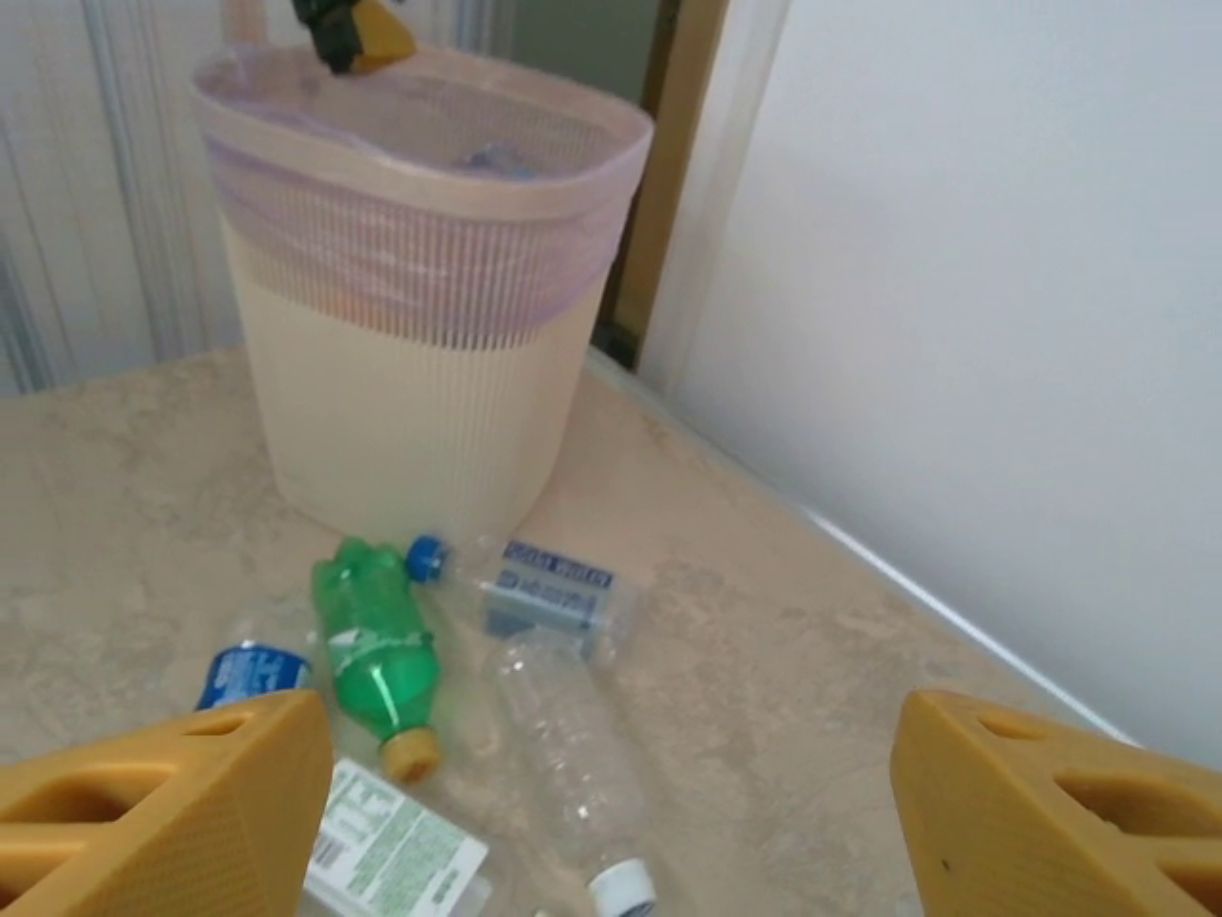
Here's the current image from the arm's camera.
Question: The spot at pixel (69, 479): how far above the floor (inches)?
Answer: about 0.0 inches

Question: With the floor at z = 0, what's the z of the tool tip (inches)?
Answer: about 13.7 inches

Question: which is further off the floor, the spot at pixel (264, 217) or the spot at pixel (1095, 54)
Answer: the spot at pixel (1095, 54)

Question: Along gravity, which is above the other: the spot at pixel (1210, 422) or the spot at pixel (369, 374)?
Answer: the spot at pixel (1210, 422)

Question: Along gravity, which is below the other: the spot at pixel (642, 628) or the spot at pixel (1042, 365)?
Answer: the spot at pixel (642, 628)

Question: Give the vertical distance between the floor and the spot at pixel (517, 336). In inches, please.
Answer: about 8.0 inches

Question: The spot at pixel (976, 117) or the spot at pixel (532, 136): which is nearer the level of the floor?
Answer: the spot at pixel (532, 136)

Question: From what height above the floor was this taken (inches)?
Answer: about 17.0 inches

